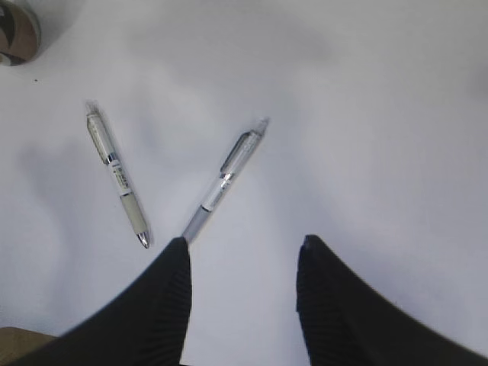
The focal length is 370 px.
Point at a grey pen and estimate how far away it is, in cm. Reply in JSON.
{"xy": [97, 129], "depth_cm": 35.4}
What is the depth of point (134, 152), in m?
0.358
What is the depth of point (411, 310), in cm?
32.4
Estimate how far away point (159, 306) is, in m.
0.082
